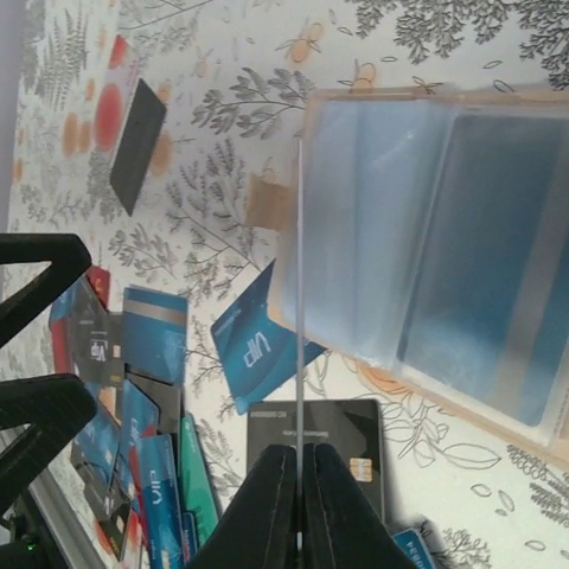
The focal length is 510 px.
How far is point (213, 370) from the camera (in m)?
0.288
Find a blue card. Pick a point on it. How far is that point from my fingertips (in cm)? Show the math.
Where the fingertips would meet: pixel (306, 470), depth ≈ 9.5 cm
Blue card: pixel (155, 311), depth ≈ 33.6 cm
Ahead = object depth − fingertip depth = 33.6 − 9.5 = 24.1 cm
Right of the fingertips ≈ -9.5 cm
Down from the fingertips ≈ -1.9 cm
Distance = √(ahead² + right² + down²) = √(24.1² + (-9.5)² + (-1.9)²) = 26.0 cm
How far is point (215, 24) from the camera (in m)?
0.290
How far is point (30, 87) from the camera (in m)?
0.573
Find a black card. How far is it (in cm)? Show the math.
Pixel: (145, 117)
Edge pixels: (120, 198), (153, 93)
Size in the image = √((153 − 120)² + (198 − 93)²) = 110 px
Physical size ≈ 8.3 cm
Depth = focal length × physical size ÷ size in the image = 510 × 8.3 ÷ 110 = 38.5 cm
